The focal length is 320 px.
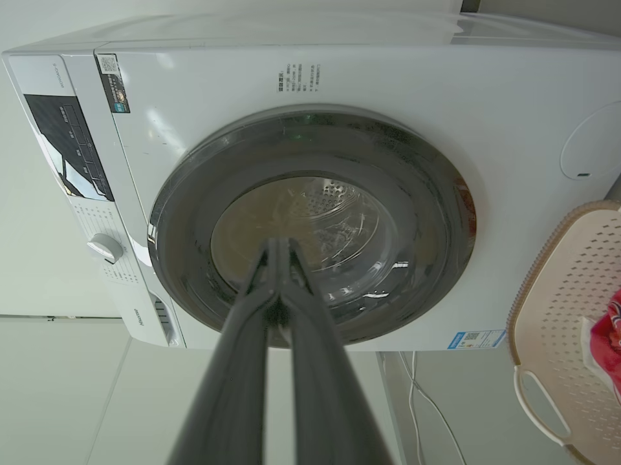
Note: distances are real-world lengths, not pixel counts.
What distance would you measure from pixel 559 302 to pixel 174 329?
68.7 cm

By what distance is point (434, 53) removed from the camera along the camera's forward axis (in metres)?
0.36

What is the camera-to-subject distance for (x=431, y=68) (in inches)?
14.53

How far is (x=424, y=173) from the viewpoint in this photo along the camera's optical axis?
1.357 feet

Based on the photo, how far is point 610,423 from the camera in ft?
1.48

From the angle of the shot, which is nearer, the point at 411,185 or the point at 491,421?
the point at 411,185

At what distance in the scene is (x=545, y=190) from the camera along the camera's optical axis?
1.621ft

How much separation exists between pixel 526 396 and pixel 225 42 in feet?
2.05

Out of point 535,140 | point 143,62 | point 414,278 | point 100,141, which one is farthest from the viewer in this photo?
point 414,278

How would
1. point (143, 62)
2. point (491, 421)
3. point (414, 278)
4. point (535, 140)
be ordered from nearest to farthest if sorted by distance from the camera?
point (143, 62) → point (535, 140) → point (414, 278) → point (491, 421)

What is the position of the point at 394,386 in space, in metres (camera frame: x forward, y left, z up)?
(1.409, -0.351, -0.661)

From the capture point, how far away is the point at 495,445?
2.699 ft

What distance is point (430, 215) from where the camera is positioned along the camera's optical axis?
465mm

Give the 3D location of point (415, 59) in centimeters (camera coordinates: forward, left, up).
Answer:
(36.2, -11.4, 19.0)

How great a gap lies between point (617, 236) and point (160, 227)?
606 mm

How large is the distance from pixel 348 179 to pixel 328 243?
18.4 cm

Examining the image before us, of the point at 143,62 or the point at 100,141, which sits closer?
the point at 143,62

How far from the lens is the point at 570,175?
1.586 feet

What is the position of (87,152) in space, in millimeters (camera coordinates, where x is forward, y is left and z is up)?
(388, 294, 106)

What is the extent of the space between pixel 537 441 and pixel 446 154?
654mm

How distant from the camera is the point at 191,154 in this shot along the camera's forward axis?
36.2cm

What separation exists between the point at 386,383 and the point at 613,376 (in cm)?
105.8

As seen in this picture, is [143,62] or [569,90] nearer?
[143,62]
